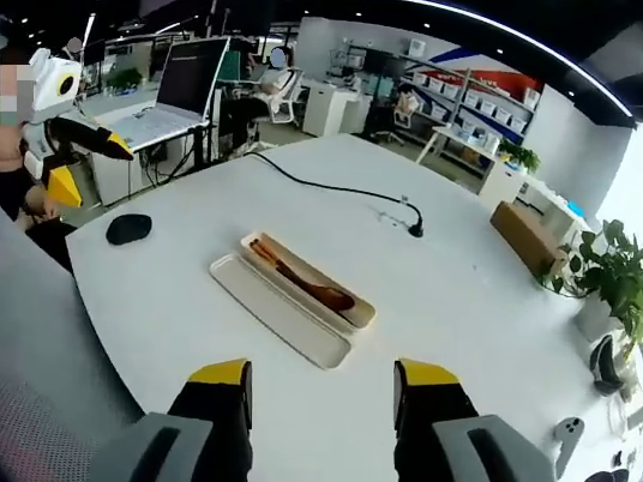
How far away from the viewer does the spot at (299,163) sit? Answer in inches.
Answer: Estimated at 29.7 inches.
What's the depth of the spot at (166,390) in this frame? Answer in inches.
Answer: 8.5 inches or so.
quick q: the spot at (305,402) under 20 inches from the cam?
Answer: Yes
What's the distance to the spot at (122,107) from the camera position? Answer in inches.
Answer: Roughly 49.4 inches from the viewpoint.
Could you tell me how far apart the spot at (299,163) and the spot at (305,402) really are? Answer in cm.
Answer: Around 66.0 centimetres, point to point.
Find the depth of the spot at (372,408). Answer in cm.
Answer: The depth is 25.4 centimetres.
